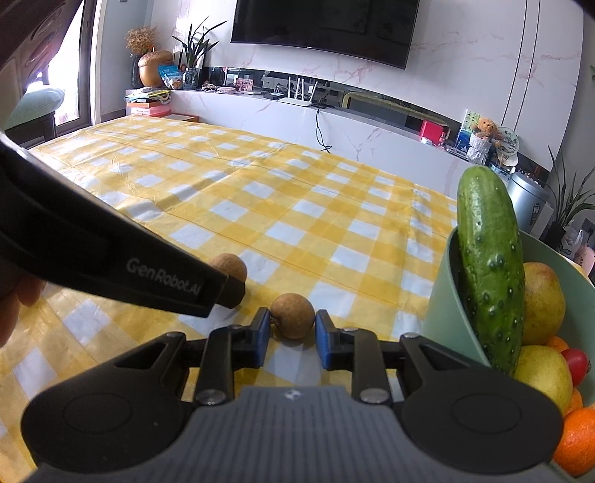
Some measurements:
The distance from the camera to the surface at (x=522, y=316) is 9.4 centimeters.
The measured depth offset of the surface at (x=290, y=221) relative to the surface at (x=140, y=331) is 12.4 centimeters.
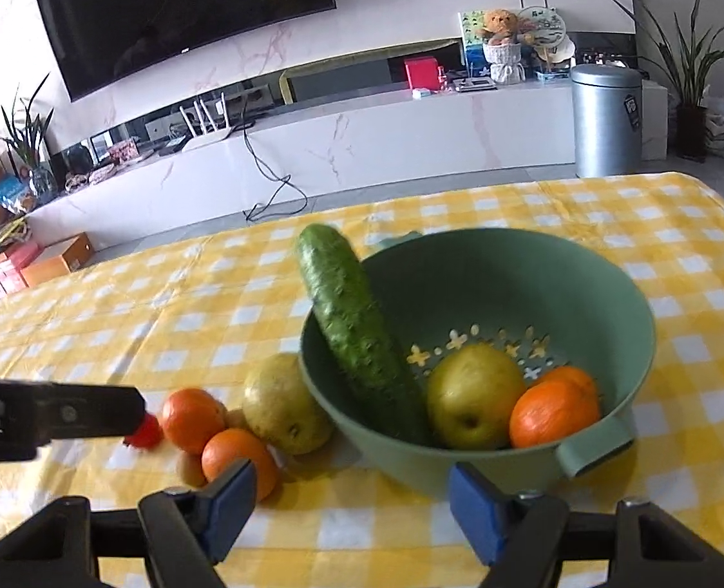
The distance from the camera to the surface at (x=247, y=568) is 23.4 centimeters.
